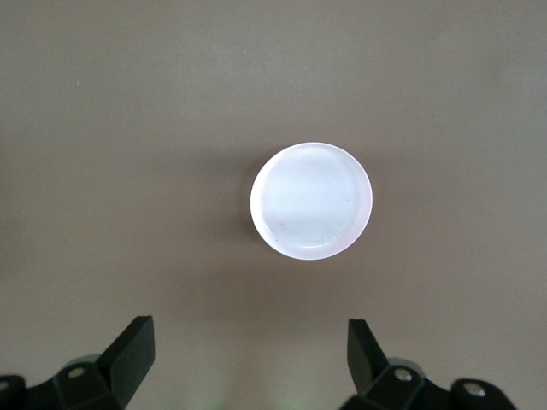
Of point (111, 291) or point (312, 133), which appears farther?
point (111, 291)

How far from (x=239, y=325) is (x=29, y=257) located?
36.7cm

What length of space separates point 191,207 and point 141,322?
39.2 cm

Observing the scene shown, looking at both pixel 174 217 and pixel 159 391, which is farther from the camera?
pixel 159 391

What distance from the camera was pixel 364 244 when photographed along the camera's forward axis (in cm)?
54.2

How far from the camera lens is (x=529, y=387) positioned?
62.7 centimetres

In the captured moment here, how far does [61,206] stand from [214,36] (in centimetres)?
35.1

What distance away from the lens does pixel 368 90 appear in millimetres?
477

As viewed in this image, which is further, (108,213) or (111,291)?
(111,291)

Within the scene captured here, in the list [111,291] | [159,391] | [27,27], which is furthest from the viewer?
[159,391]

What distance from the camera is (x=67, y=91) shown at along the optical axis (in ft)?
1.548

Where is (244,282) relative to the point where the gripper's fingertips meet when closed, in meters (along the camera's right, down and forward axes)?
(-0.041, 0.068, 0.394)

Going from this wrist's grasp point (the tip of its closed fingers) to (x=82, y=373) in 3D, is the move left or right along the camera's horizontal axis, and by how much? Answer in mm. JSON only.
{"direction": "left", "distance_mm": 50}

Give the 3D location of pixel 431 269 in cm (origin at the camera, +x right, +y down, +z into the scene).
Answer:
(26.3, 10.7, 55.6)

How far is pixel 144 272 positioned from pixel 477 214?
21.78 inches

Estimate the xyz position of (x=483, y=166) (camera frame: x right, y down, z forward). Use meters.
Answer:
(0.322, -0.063, 0.509)

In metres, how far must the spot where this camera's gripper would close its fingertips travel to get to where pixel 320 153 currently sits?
0.366

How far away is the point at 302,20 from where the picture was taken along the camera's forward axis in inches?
17.75

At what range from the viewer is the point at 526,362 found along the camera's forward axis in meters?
0.611

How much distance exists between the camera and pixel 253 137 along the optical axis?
493mm

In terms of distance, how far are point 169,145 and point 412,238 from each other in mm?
411

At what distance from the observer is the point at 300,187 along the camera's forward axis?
0.511 metres

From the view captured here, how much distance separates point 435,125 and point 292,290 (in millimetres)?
345

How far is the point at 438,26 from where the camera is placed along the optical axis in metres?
0.455

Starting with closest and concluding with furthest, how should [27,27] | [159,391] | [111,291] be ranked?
[27,27]
[111,291]
[159,391]

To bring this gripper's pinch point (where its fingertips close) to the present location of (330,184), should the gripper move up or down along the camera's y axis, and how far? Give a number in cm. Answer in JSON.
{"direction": "up", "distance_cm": 9.4}

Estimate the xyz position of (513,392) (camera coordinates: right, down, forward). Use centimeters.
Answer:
(45.6, 35.7, 63.0)
